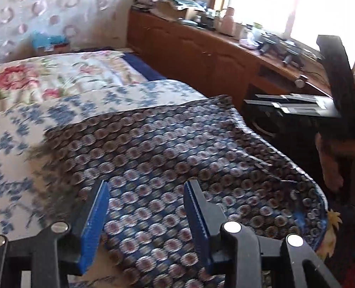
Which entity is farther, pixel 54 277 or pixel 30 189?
pixel 30 189

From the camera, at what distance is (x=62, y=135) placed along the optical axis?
0.940 ft

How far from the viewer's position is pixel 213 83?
1.53 m

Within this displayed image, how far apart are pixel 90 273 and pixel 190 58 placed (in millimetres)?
1651

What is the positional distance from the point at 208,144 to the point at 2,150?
324 millimetres

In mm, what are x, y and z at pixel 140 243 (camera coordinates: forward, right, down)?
(199, -34, 101)

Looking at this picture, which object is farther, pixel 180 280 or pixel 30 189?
pixel 30 189

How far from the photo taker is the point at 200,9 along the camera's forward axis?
1.64 meters

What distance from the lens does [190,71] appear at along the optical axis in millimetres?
1654

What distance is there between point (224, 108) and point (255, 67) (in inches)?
39.06

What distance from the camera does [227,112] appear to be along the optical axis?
438 mm

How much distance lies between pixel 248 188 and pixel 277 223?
68 millimetres

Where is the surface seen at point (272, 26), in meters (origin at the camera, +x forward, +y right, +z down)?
(1.475, 0.812, -0.930)

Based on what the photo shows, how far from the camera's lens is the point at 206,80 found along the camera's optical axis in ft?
5.14

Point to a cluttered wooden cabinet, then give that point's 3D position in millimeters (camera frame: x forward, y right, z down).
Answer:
(206, 51), at (1482, 227, -666)

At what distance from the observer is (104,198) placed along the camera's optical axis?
0.11 meters

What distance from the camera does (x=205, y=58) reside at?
1.50 meters

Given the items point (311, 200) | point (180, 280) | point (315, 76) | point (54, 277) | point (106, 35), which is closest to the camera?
point (54, 277)
